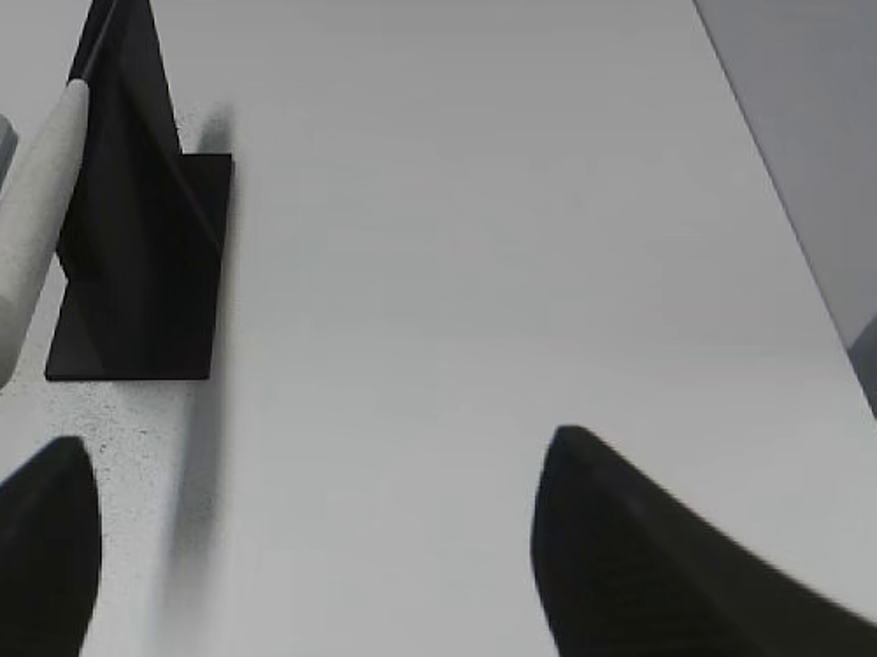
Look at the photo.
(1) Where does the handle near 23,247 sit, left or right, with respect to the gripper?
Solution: left
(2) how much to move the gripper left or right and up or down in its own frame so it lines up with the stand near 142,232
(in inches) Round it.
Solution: 3 inches left, 2 inches down
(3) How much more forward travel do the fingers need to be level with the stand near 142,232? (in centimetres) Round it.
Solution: about 28 centimetres
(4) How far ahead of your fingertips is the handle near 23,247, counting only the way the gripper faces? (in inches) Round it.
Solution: about 6 inches
